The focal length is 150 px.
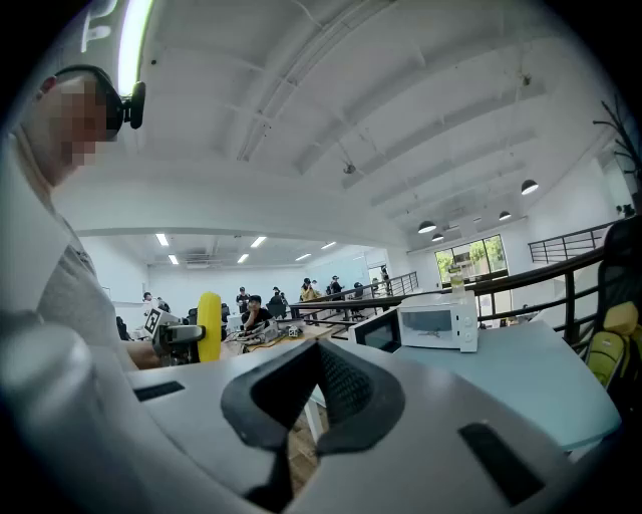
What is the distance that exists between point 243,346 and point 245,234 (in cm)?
154.6

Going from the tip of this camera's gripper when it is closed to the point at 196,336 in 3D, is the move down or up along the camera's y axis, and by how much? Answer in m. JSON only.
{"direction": "down", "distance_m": 0.084}

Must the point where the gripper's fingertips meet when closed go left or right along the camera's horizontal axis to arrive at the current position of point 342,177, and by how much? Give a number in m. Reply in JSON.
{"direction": "right", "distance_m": 0.506}

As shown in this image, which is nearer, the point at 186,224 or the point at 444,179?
the point at 186,224

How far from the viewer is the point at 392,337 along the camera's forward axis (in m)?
0.77

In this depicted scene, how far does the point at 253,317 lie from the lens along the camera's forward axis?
1997mm

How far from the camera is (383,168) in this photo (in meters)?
3.12

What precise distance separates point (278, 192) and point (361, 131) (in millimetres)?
1837

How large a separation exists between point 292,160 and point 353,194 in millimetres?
2077

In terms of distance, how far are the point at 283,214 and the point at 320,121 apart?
160.1 centimetres

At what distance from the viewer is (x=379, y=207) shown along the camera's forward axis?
15.226ft

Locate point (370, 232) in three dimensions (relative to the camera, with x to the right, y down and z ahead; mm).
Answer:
(1439, -824, 4264)

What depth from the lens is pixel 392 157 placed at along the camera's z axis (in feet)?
8.84

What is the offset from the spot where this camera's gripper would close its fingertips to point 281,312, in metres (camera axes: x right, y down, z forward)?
(-0.735, 0.916, 2.585)

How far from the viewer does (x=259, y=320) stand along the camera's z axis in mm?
2057

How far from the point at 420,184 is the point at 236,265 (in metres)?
6.68

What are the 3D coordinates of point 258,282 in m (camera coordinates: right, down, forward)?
(-2.356, 0.822, 5.406)

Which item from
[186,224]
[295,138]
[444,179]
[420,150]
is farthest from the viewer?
[444,179]

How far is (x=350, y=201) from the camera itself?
390.1 cm

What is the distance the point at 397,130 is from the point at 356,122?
3.332ft

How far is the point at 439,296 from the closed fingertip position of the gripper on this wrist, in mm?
940

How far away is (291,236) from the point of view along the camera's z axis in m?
2.58

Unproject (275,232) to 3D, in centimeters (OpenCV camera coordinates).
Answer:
(-72.8, -44.8, 232.5)

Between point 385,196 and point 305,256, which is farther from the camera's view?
point 305,256

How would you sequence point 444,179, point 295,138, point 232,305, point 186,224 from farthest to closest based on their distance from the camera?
point 232,305, point 444,179, point 295,138, point 186,224

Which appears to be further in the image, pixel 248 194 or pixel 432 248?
pixel 432 248

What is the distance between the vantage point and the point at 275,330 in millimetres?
1423
